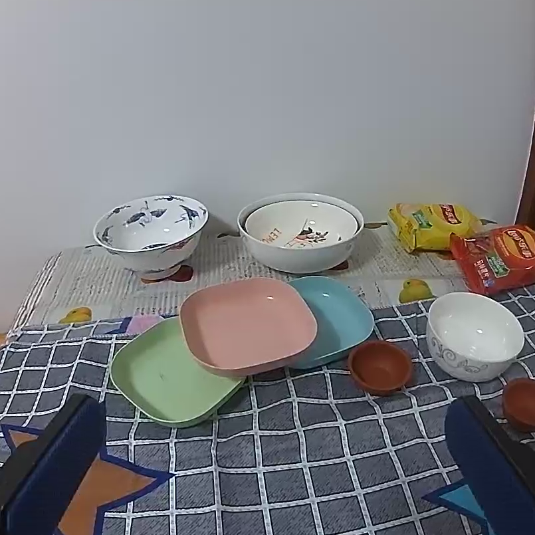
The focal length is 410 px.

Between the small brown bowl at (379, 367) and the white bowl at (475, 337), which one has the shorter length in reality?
the small brown bowl
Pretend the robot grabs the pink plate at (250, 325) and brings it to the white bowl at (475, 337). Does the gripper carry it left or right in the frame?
right
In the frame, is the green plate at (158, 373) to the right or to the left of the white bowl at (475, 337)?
left
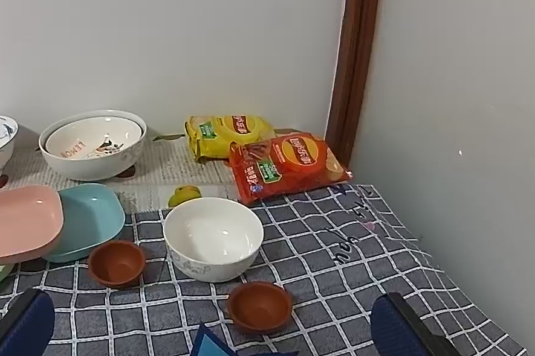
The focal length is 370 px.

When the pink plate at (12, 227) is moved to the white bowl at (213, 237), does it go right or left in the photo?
right
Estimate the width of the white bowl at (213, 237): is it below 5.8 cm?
no
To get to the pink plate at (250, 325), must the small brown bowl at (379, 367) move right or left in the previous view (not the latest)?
left
